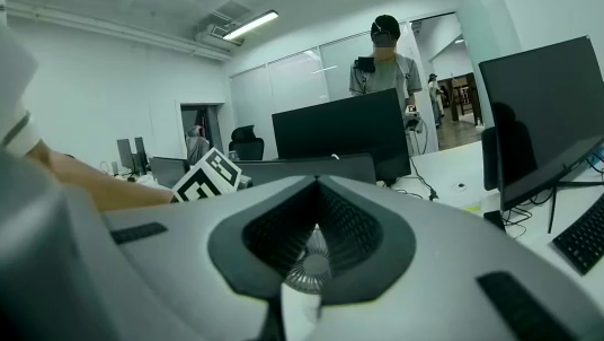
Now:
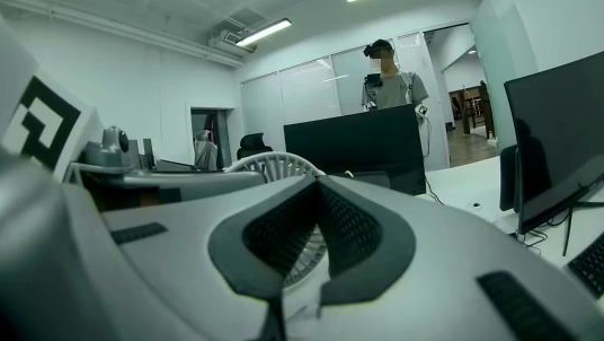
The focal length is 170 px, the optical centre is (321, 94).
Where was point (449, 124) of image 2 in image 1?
[437, 112]
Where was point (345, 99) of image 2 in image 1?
[334, 90]
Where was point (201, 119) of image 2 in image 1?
[191, 115]
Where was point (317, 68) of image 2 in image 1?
[305, 59]
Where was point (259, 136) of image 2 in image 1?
[250, 128]
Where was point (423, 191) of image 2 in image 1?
[408, 172]
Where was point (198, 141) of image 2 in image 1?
[190, 137]
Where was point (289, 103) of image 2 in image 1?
[278, 95]
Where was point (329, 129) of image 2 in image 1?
[316, 115]
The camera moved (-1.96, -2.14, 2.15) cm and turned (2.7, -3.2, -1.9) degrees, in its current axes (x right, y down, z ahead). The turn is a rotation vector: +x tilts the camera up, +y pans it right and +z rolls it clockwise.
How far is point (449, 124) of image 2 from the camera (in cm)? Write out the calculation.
In image 1: (437, 112)
Lens distortion: too large to triangulate
Depth ≈ 335.1 cm
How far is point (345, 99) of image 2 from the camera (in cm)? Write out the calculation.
In image 1: (334, 90)
Lens distortion: small
With the camera's turn undone = (334, 90) rotated by (-2.7, 3.2, 1.9) degrees = (344, 99)
Parallax in x = 344 - 345 = -1 px, too small to triangulate
Depth ≈ 290.4 cm
